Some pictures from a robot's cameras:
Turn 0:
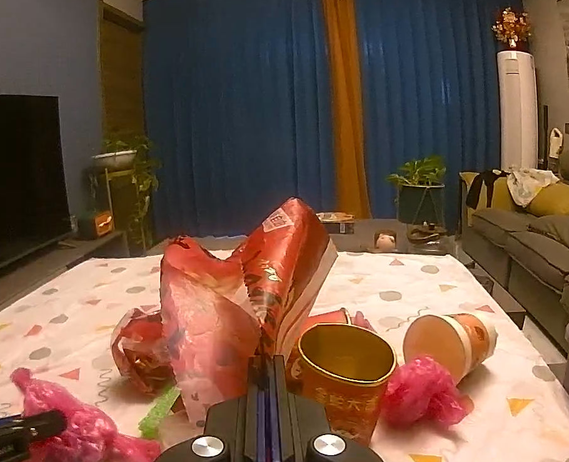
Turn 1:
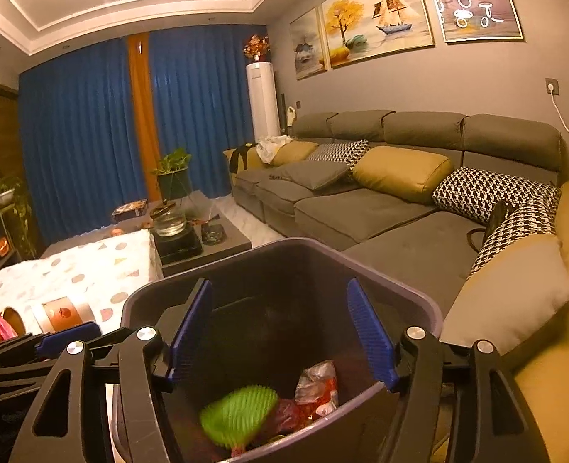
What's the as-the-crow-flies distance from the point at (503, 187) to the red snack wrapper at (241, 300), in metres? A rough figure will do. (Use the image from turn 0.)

It comes to 2.9 meters.

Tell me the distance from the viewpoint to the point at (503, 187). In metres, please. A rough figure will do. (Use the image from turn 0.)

2.5 meters, roughly.

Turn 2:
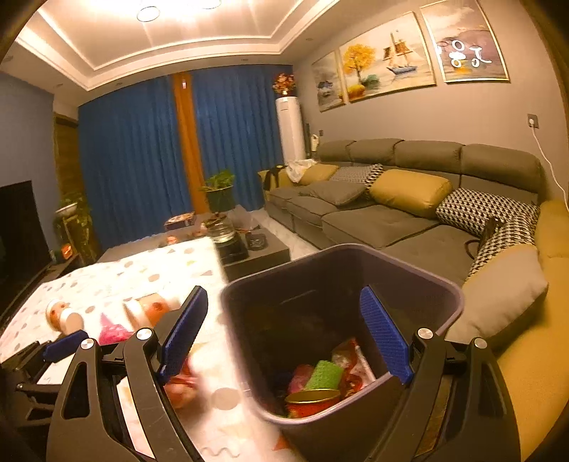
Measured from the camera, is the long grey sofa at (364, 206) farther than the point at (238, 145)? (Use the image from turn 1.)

No

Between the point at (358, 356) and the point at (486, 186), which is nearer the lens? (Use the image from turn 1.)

The point at (358, 356), by the look of it.

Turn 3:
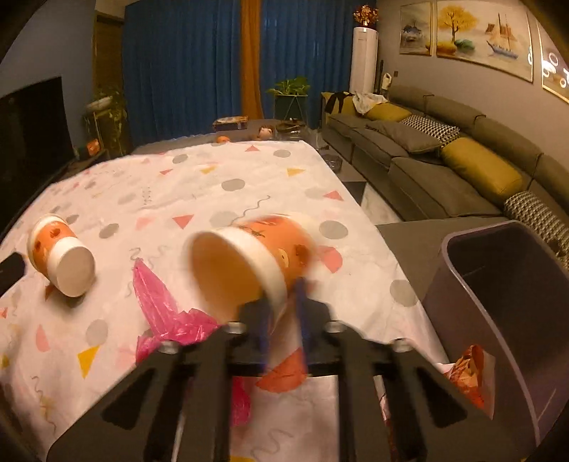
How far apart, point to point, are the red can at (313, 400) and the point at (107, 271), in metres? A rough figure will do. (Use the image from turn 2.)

That's roughly 0.6 meters.

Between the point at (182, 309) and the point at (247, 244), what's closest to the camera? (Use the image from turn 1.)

The point at (182, 309) is nearer.

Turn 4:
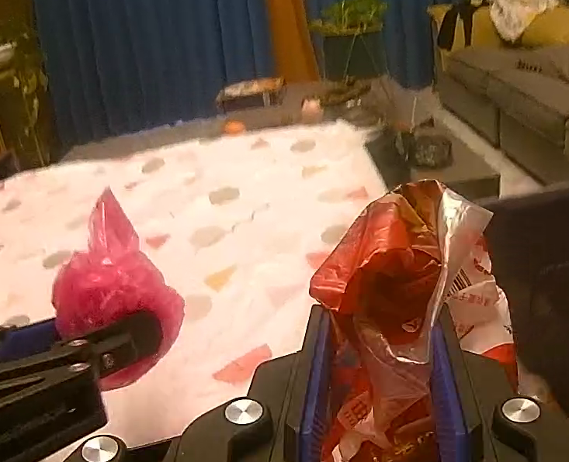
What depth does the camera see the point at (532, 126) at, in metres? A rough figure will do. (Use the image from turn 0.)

2.7 meters from the camera.

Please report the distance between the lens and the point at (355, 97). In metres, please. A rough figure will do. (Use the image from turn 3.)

The depth is 2.1 meters.

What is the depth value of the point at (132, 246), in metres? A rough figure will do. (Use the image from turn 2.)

The point at (132, 246) sits about 2.6 meters away.

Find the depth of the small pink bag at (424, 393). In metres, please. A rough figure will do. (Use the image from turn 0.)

Around 0.3 meters.

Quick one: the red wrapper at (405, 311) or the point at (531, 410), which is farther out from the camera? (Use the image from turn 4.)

The red wrapper at (405, 311) is further.

